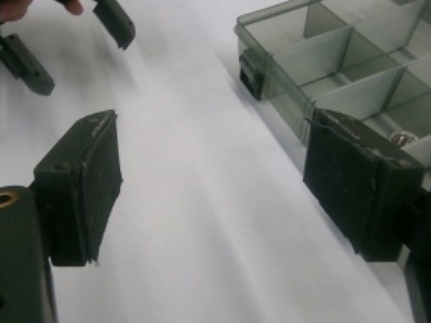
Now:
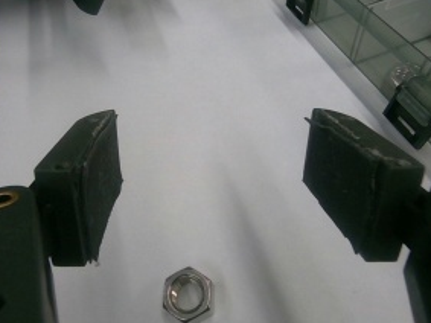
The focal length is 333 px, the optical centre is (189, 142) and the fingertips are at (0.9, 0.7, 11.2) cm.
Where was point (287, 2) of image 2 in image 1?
[240, 76]
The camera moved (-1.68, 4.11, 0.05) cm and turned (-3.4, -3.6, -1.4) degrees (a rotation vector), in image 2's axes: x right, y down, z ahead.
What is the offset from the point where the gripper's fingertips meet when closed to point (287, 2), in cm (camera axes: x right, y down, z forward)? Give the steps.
In image 1: (240, 76)
Lens distortion: small
Corrected for the turn = (240, 76) rotated by (3.4, 3.6, 1.4) degrees = (264, 56)
Shift in y = 56 - 2 = 54 px
Pixels from centre = 56 - 142 = -86 px
Depth = (focal length * move down - pixels from centre * move ahead) / shift = (333 * 4.11 - (-86) * 0.05) / 54 = (1368.63 - (-4.3)) / 54 = 1372.93 / 54 = 25.4 cm
Right of the camera = (x - centre x) * depth / focal length = (287 - 189) * 25.4 / 333 = 7.5 cm
Down from the camera = (y - centre y) * depth / focal length = (2 - 142) * 25.4 / 333 = -10.7 cm
From the fingertips = (right, down, depth) - fingertips = (7.5, -10.7, 25.4) - (0.9, 0.7, 11.2) = (6.6, -11.4, 14.2) cm
Would the fingertips close on that exact spot? no
